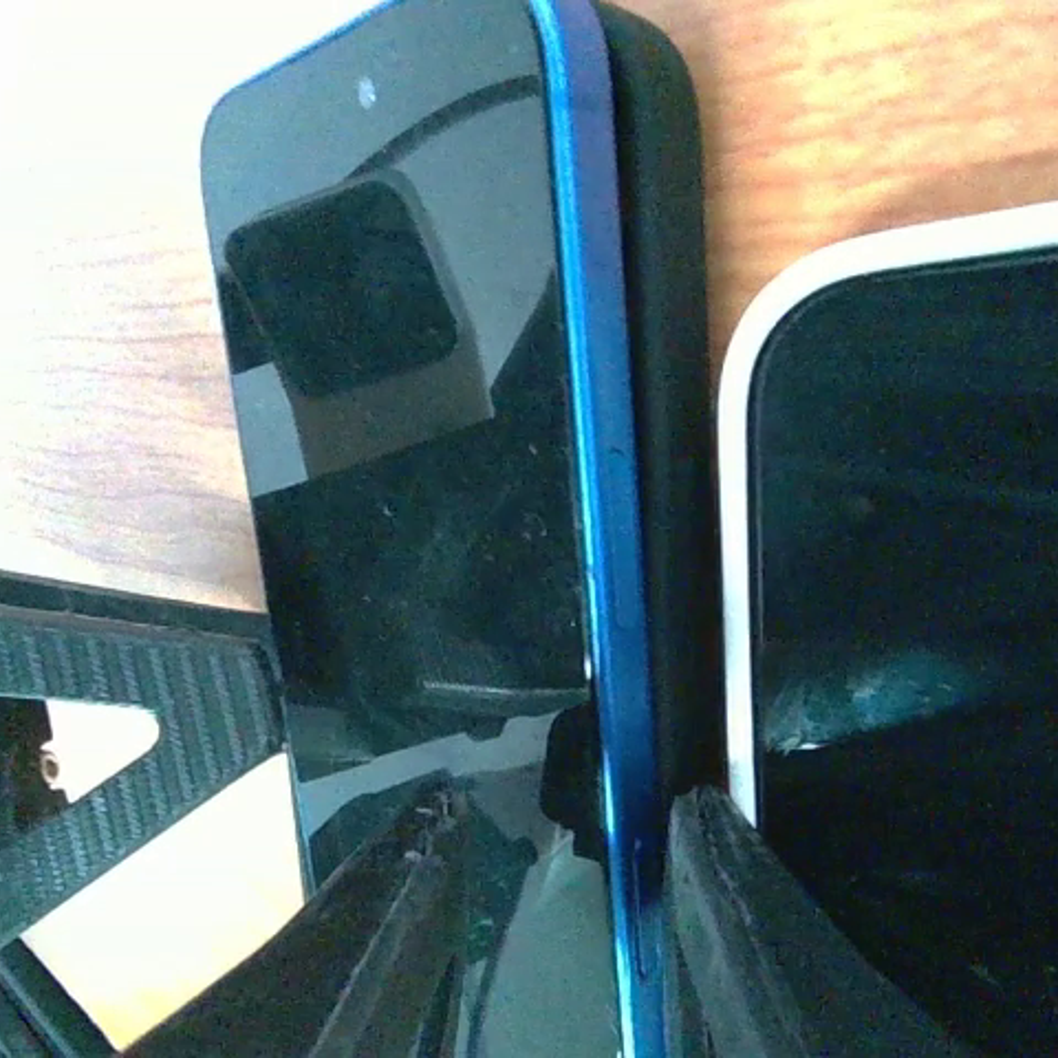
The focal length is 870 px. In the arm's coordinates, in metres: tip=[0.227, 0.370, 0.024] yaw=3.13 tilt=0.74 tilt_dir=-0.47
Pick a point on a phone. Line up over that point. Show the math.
Phone: at (468, 380)
Where the gripper would land: (576, 818)
Error right in the image ≈ -0.011 m
Error up in the image ≈ 0.049 m
Image right, in the arm's axes = (cos(yaw), sin(yaw)) = (cos(3.13), sin(3.13)) = (-1.000, 0.012)
Image up, in the arm's axes = (-sin(yaw), cos(yaw)) = (-0.012, -1.000)
Move = error right × image right + error up × image up = -0.011 × (-1.000, 0.012) + 0.049 × (-0.012, -1.000) = (0.010, -0.049) m
Goal = tip + move = (0.227, 0.370) + (0.010, -0.049) = (0.237, 0.321) m
Length of the move = √(0.010² + (-0.049)²) = 0.050 m
Lined up already (within 0.02 m)? 0.050 ≥ 0.02, so no
